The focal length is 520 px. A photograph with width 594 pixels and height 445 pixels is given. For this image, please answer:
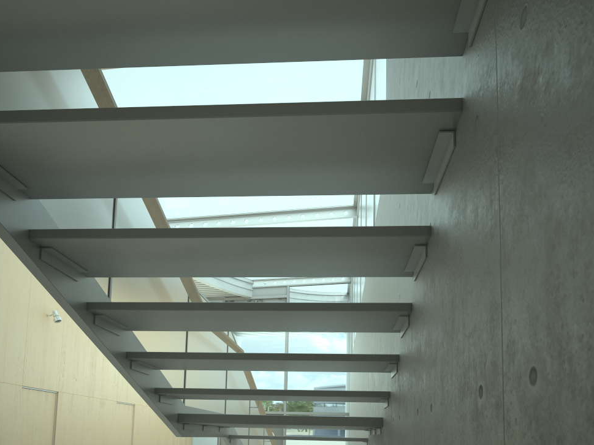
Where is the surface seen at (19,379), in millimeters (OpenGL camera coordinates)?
(-3819, -2087, -6852)

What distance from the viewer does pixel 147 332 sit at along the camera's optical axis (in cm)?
324

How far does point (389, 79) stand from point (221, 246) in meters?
2.43

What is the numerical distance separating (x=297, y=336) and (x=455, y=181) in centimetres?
1446

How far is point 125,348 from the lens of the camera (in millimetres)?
2840

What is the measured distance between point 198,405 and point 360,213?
6216 mm

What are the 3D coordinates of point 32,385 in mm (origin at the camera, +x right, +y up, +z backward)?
(-3795, -2251, -7118)

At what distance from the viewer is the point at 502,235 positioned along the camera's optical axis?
42.5 inches

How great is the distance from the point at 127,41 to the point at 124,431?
10.1 metres

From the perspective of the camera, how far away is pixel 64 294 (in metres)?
2.26

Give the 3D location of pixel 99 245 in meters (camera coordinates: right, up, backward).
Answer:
(-0.77, -0.09, -2.10)

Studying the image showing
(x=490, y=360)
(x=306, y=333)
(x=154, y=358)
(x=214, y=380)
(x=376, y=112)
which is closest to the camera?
(x=490, y=360)

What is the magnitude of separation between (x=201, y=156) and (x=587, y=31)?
1.22 meters

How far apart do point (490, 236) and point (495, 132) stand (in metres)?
0.21

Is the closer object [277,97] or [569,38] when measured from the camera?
[569,38]

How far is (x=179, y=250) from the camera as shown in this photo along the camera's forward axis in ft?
7.01

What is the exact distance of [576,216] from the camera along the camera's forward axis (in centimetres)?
75

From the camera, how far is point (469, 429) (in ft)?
3.92

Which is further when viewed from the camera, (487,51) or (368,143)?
(368,143)

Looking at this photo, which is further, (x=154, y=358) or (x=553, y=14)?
(x=154, y=358)

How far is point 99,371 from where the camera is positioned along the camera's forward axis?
9.19 meters

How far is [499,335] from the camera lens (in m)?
1.04

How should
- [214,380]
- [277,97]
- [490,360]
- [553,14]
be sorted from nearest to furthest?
1. [553,14]
2. [490,360]
3. [214,380]
4. [277,97]
